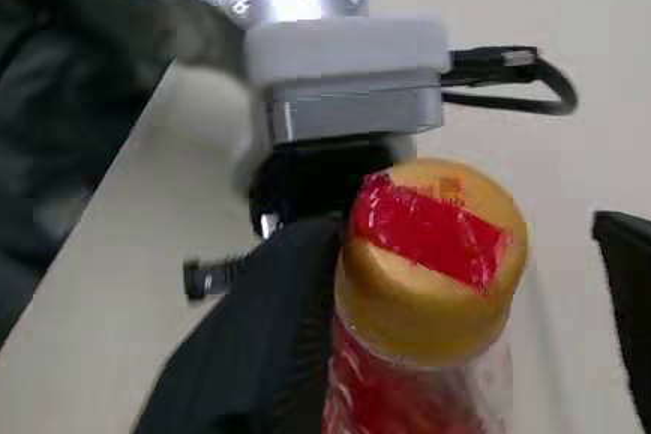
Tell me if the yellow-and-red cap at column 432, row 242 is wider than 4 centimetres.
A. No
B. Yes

A.

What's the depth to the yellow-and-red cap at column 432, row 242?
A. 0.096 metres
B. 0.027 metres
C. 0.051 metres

A.

